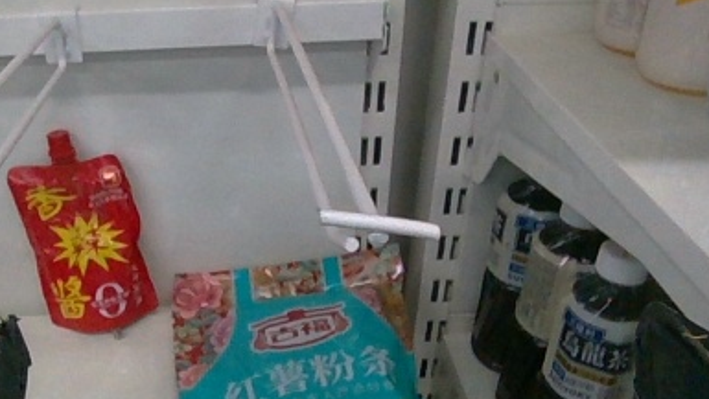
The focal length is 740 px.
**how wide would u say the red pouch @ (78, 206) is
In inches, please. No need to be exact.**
4 inches.

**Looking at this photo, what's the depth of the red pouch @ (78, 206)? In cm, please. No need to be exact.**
59 centimetres.

